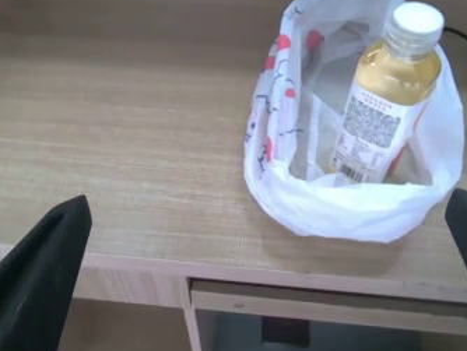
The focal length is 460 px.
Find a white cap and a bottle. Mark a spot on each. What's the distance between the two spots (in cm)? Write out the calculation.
White cap: at (414, 25), depth ≈ 32.3 cm
Bottle: at (399, 66), depth ≈ 34.4 cm
Gap across the image ≈ 2.2 cm
Depth gap = 34.4 − 32.3 = 2.1 cm
Distance = √(gap across the image² + depth gap²) = √(2.2² + 2.1²) = 3.0 cm
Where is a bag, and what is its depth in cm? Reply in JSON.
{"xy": [325, 206], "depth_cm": 36.2}
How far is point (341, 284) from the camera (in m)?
0.415
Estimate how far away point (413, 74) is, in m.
0.345
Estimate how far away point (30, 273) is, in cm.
9.6
